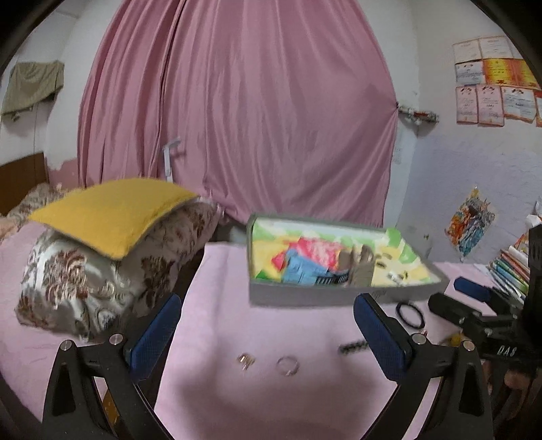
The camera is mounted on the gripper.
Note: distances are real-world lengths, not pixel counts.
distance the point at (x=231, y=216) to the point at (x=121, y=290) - 40.6 in
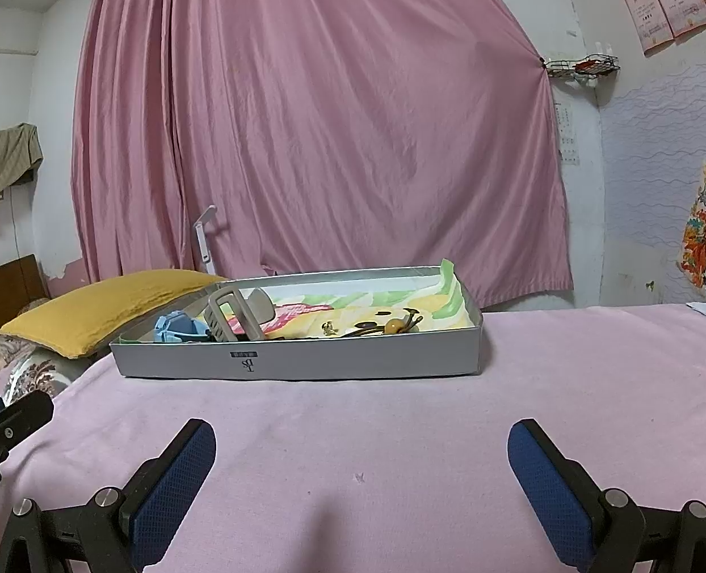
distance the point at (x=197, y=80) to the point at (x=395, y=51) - 35.4 in
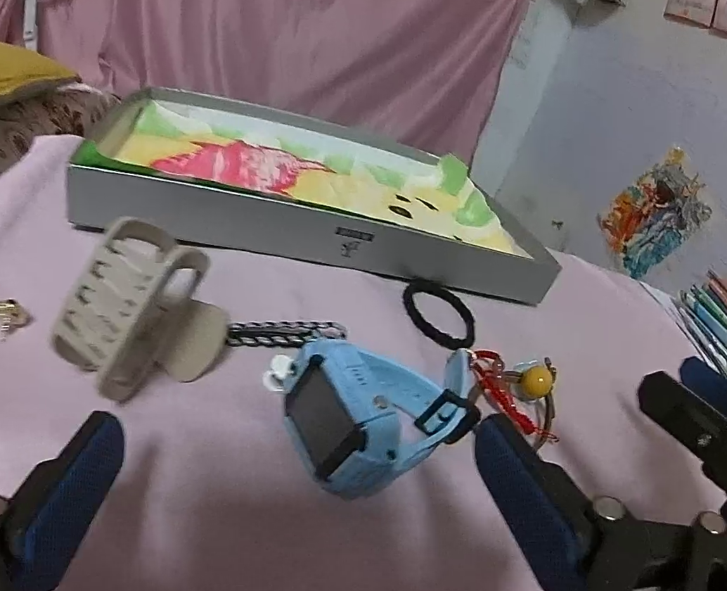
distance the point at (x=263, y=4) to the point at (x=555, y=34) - 40.9 in
